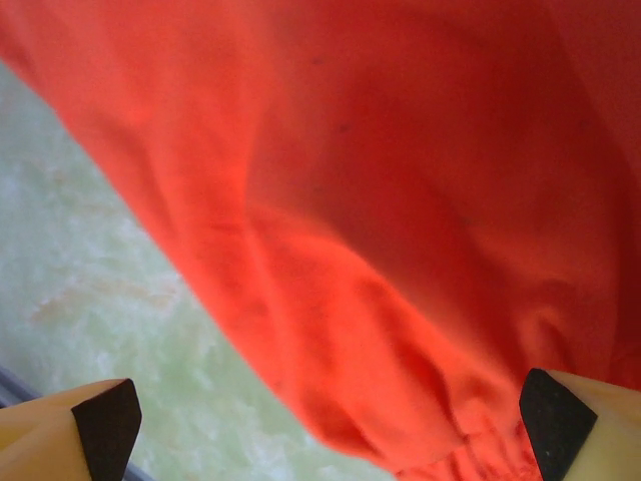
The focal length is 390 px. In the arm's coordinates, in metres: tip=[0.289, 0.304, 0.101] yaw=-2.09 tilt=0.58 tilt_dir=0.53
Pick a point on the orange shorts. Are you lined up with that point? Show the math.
Orange shorts: pixel (402, 200)
Where the gripper would land: (410, 315)
Offset right in the picture ~ -0.005 m
Offset up in the picture ~ 0.042 m
Picture right, in the arm's axes = (cos(yaw), sin(yaw)) = (cos(-2.09), sin(-2.09)) = (-0.496, -0.868)
Picture up, in the arm's axes = (-sin(yaw), cos(yaw)) = (0.868, -0.496)
Move = offset right * picture right + offset up * picture up = -0.005 * (-0.496, -0.868) + 0.042 * (0.868, -0.496) = (0.039, -0.016) m
New position = tip + move = (0.289, 0.304) + (0.039, -0.016) = (0.328, 0.288) m
Length of the move = sqrt(0.039**2 + (-0.016)**2) = 0.042 m
Lined up (within 0.02 m)? 0.042 >= 0.02, so no
